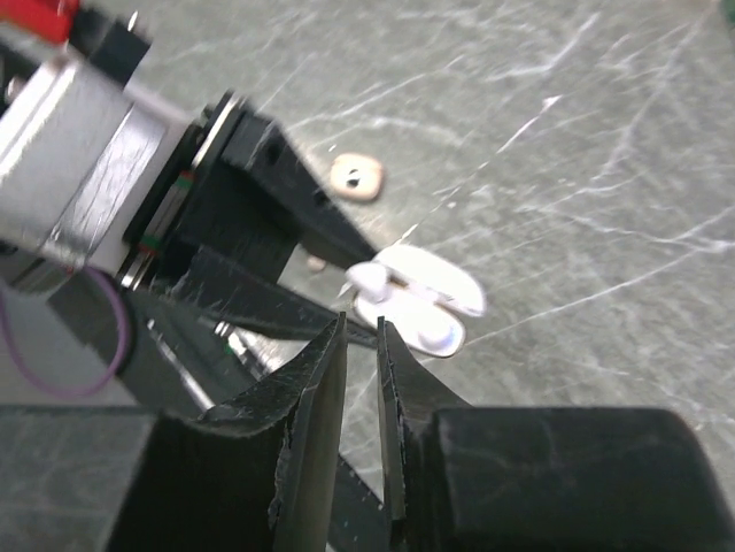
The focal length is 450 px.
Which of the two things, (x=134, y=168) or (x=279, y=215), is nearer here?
(x=134, y=168)

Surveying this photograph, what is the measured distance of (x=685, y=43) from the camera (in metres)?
0.501

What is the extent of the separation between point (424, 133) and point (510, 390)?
28.3 cm

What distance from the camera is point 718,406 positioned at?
444 mm

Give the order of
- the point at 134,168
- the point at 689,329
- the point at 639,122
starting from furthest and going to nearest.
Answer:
the point at 639,122
the point at 689,329
the point at 134,168

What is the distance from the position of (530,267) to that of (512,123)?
15.9 centimetres

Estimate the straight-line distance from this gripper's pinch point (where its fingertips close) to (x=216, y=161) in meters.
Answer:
0.076

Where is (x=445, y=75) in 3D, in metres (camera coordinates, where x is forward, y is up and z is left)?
(0.500, 0.220, -0.077)

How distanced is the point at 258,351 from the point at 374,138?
256 mm

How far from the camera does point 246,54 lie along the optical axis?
50.8cm

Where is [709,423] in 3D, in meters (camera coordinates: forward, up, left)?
(0.442, -0.148, -0.329)

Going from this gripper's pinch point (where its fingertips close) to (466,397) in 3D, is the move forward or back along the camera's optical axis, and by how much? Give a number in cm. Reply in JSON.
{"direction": "forward", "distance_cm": 30.0}

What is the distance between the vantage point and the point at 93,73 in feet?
0.320

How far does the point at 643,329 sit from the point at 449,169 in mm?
258

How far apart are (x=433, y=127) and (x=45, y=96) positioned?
0.436m

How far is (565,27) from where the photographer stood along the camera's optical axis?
1.662 feet

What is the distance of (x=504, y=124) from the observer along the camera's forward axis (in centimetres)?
49.1

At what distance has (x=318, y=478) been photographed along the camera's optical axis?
0.087m

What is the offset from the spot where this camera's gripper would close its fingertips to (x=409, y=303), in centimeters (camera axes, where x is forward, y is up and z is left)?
(5.1, 0.5, -2.0)

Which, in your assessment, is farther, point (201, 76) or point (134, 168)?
point (201, 76)

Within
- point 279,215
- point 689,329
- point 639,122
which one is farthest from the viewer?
point 639,122

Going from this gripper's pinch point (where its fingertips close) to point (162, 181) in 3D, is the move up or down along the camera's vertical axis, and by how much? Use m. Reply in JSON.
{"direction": "up", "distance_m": 0.050}

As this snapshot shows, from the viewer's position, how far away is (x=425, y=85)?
19.64 inches

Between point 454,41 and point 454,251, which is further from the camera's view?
point 454,41

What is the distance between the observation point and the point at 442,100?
49.6 centimetres

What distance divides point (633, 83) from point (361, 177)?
0.323m

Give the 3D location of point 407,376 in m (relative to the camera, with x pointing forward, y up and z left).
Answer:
(0.094, -0.021, -0.006)
